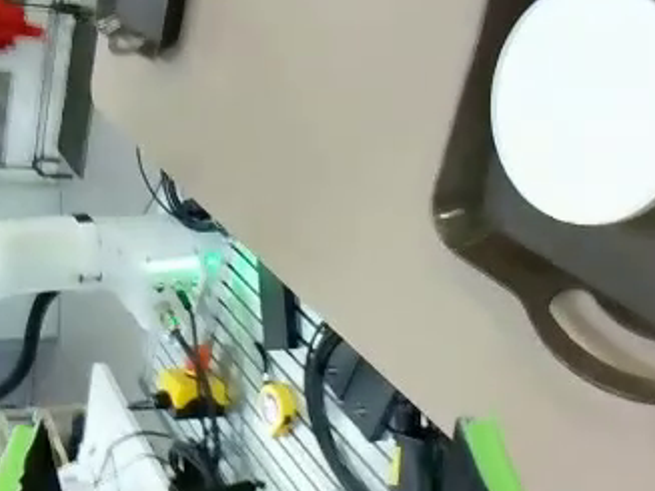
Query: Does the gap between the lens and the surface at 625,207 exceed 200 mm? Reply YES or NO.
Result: YES
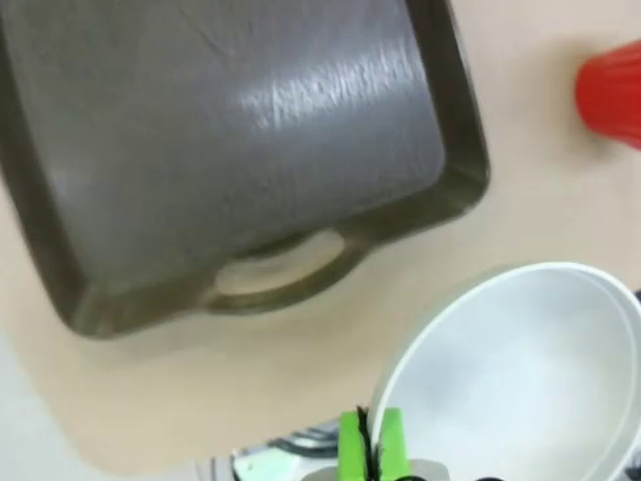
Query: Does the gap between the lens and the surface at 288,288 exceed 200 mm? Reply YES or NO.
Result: YES
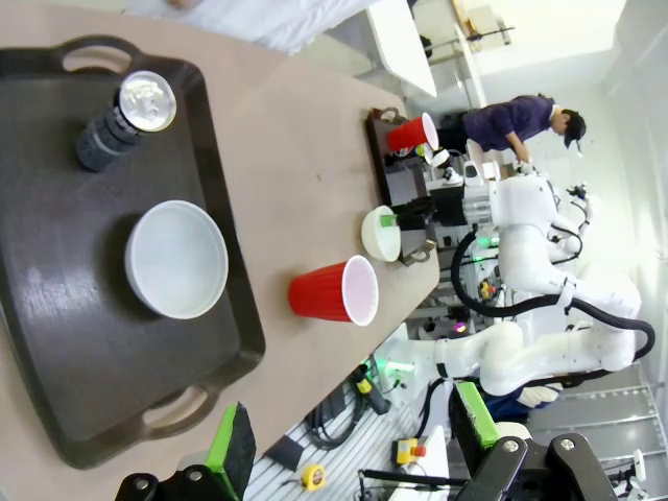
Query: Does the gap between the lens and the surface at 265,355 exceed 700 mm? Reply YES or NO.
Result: NO
